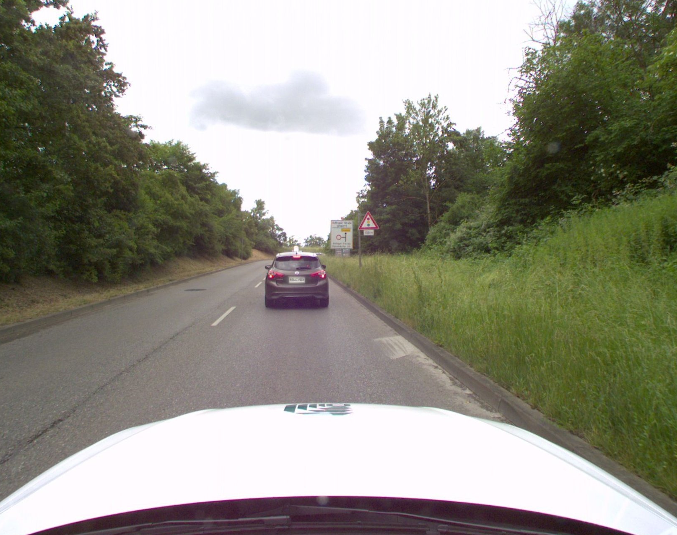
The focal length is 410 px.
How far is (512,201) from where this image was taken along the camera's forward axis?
1966cm

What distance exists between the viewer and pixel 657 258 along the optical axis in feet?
23.7

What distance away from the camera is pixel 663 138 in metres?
14.1

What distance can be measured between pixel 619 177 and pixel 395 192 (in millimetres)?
21375

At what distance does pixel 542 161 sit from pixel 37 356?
1927cm

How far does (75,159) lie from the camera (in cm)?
1156

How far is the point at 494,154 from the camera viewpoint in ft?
69.1

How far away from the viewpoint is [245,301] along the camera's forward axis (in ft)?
40.8

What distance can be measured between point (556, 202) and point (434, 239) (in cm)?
1039

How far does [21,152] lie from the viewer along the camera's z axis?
30.4 ft

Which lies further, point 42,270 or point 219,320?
point 42,270

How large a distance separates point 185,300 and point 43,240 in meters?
4.09

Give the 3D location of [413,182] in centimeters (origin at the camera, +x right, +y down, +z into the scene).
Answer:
(706, -810, 3926)

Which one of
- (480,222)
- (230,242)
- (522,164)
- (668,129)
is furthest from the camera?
(230,242)

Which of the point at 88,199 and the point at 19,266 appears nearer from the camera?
the point at 19,266

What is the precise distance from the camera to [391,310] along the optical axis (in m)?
9.14

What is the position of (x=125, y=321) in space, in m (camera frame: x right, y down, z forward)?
(-4.74, 1.17, 8.73)

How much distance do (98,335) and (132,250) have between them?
1009 cm

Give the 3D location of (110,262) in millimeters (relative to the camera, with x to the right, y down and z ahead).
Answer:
(-9007, -208, 15362)

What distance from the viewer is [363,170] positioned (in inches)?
1527

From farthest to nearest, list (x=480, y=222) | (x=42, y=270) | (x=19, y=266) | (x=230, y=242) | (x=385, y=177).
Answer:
1. (x=230, y=242)
2. (x=385, y=177)
3. (x=480, y=222)
4. (x=42, y=270)
5. (x=19, y=266)

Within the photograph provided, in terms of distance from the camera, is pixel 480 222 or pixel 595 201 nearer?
pixel 595 201

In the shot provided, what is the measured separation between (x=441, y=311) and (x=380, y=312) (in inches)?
102
